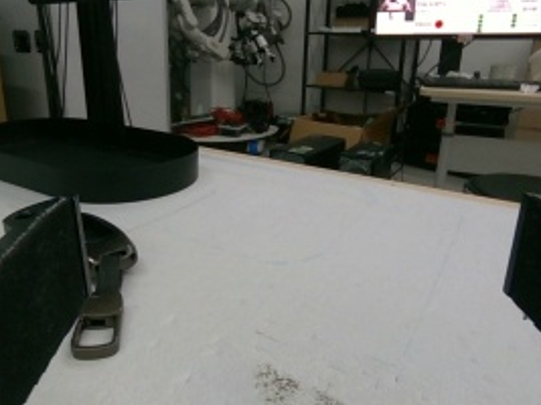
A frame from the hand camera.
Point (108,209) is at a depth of 35.5 cm.
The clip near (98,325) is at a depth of 20.9 cm.
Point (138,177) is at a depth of 36.9 cm.
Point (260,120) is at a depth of 331.9 cm.
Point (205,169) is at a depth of 47.1 cm.
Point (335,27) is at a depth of 315.3 cm.
